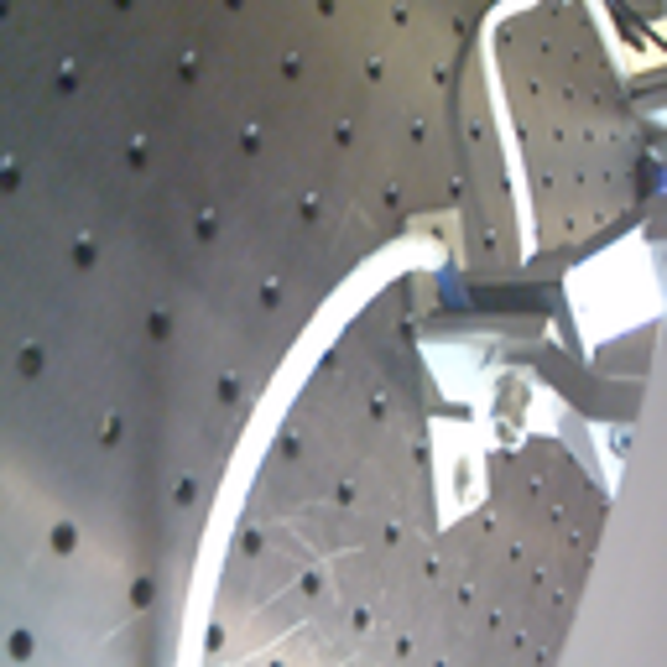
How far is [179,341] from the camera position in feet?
0.489

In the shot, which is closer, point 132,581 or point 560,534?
point 132,581

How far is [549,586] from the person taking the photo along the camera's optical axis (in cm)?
25.3

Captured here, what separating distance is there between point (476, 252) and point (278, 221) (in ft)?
0.309

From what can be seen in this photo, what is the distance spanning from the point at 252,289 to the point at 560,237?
0.569 feet

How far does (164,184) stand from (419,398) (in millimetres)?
109

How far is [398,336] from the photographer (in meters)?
0.196

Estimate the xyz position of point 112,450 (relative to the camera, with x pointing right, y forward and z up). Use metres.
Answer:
(-0.058, 0.137, -0.024)

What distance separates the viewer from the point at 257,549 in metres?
0.162

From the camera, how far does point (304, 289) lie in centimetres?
17.3

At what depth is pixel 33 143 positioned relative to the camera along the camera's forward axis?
4.95 inches

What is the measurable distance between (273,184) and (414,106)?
6.9 centimetres

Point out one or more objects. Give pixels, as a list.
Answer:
- cable [268, 414]

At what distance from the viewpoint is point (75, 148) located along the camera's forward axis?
0.434ft

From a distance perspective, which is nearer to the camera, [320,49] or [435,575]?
[320,49]

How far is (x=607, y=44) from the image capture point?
30.9 centimetres

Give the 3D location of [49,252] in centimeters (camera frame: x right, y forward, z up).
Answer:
(-7.2, 12.9, 1.5)

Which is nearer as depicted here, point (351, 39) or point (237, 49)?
point (237, 49)
